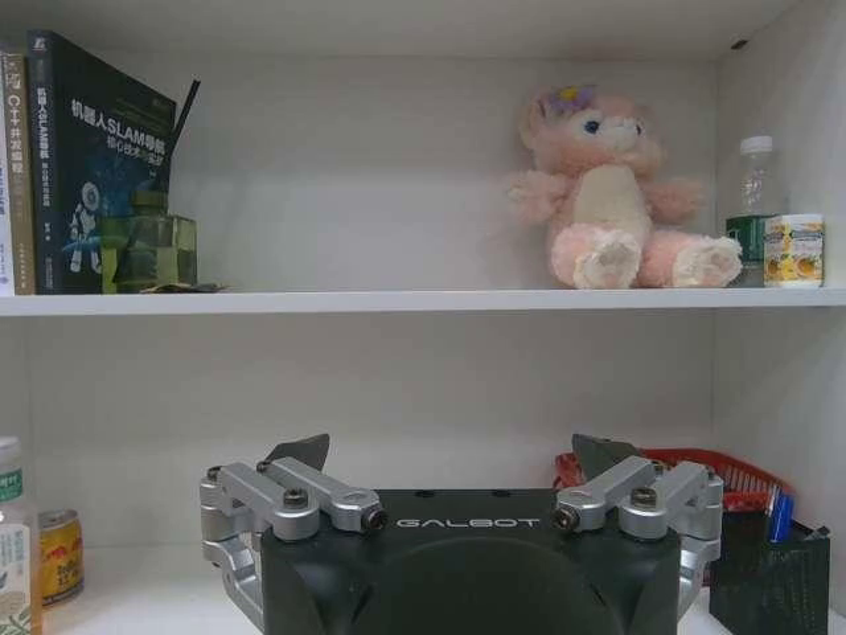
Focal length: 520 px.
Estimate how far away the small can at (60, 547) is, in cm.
56.7
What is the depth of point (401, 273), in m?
0.720
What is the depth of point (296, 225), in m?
0.708
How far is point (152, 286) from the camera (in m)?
0.574
